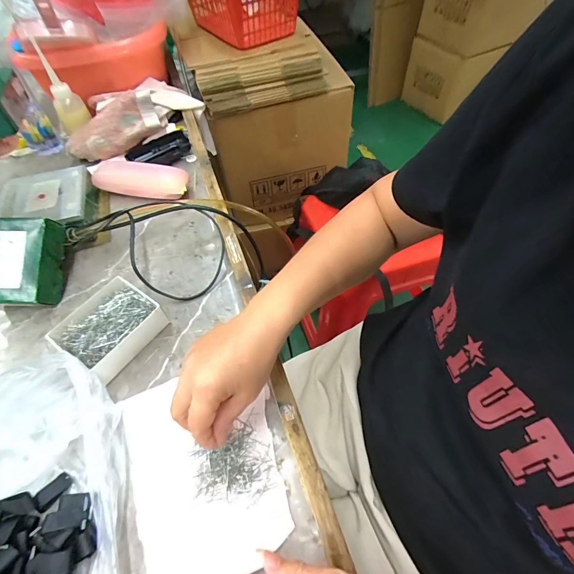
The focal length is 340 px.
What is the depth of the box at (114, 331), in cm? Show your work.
Opposite edges: (78, 359), (144, 293)
Real size ~ 10.8 cm
Size in the image = sqrt((144 - 78)**2 + (359 - 293)**2) = 93 px
Distance from the camera = focal length * real size / size in the image = 340 * 10.8 / 93 = 39.5 cm
